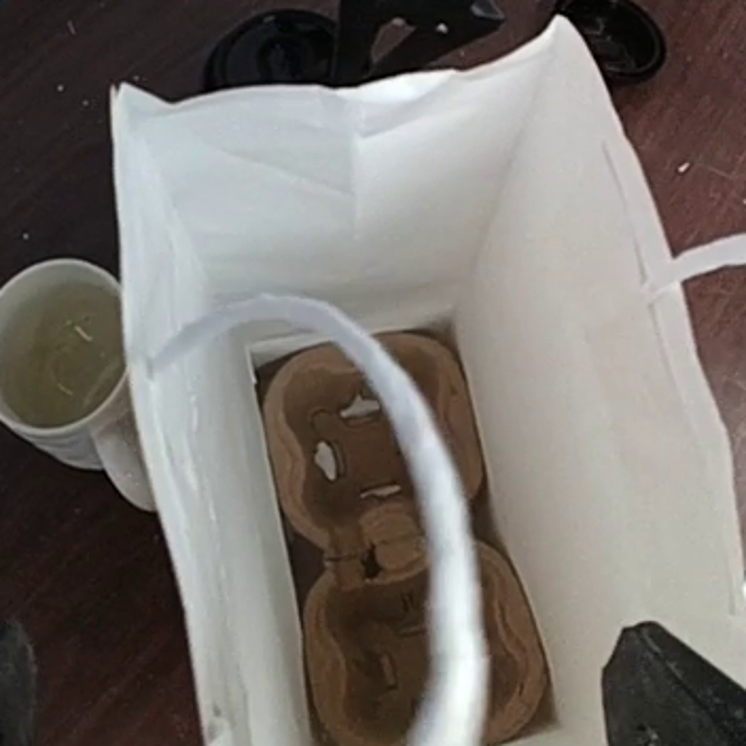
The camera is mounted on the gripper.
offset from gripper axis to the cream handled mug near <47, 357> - left: 15 centimeters / down: 10 centimeters
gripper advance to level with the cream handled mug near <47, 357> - 27 centimeters
